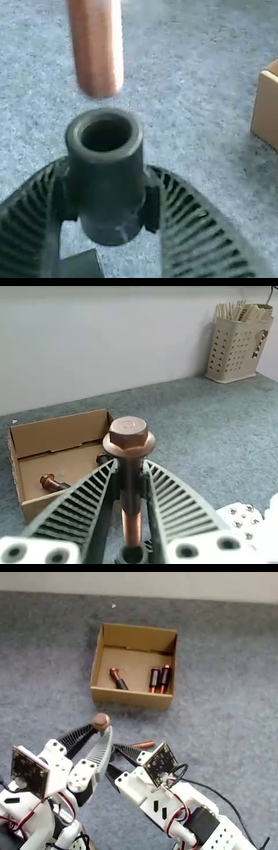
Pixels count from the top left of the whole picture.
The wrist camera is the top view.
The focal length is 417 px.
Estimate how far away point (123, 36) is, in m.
0.380
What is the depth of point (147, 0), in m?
0.431
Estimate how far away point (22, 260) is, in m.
0.085
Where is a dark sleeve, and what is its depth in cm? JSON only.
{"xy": [103, 171], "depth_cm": 9.7}
